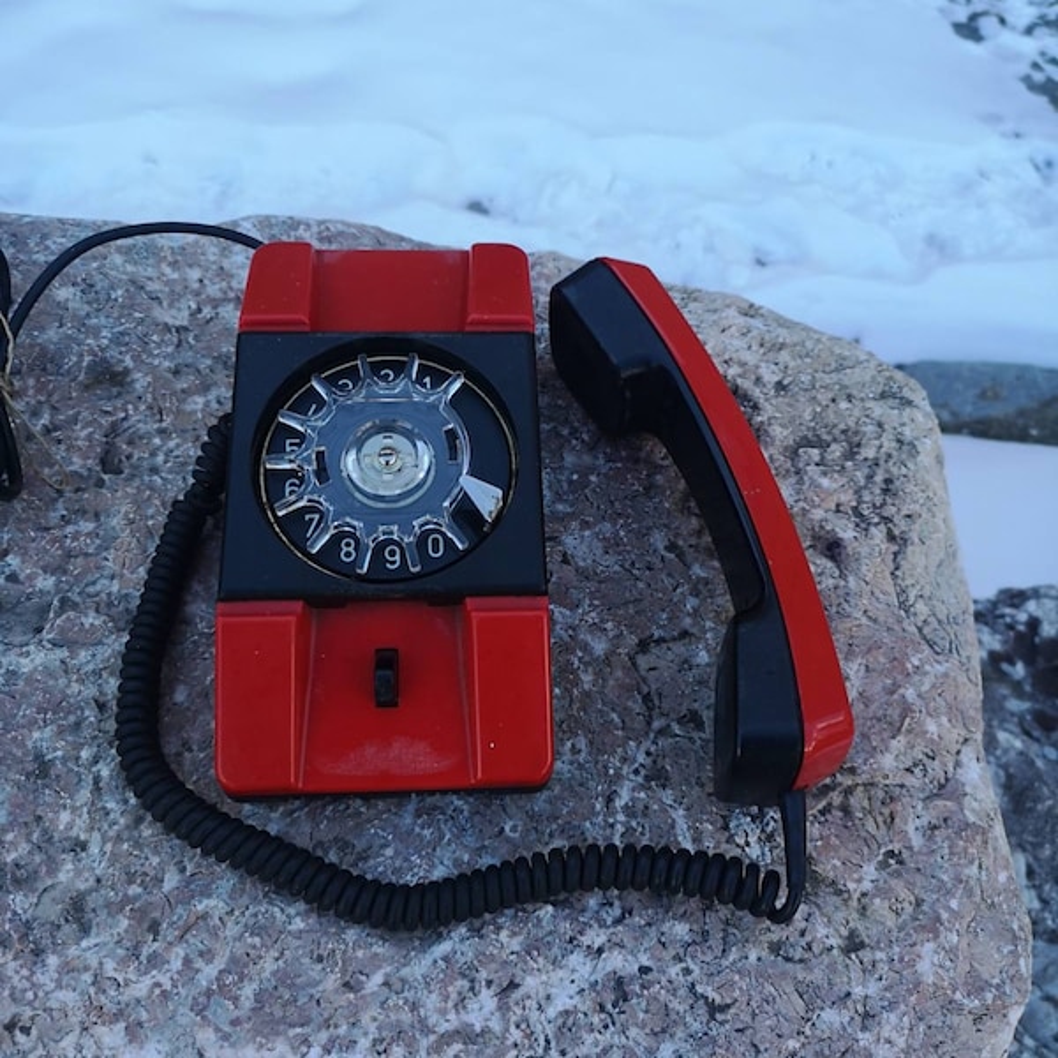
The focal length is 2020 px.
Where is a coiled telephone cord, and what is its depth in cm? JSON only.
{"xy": [360, 887], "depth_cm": 74.8}
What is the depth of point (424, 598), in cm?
74.7
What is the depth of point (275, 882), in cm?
75.3
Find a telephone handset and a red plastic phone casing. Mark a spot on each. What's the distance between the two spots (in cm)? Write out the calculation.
Telephone handset: at (736, 508), depth ≈ 78.5 cm
Red plastic phone casing: at (432, 640), depth ≈ 75.0 cm
Difference across the image ≈ 12.7 cm
Depth difference = 78.5 − 75.0 = 3.5 cm
Straight-line distance = √(difference across the image² + depth difference²) = √(12.7² + 3.5²) = 13.2 cm
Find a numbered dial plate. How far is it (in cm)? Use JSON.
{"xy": [387, 468], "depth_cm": 76.7}
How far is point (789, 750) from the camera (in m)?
0.739
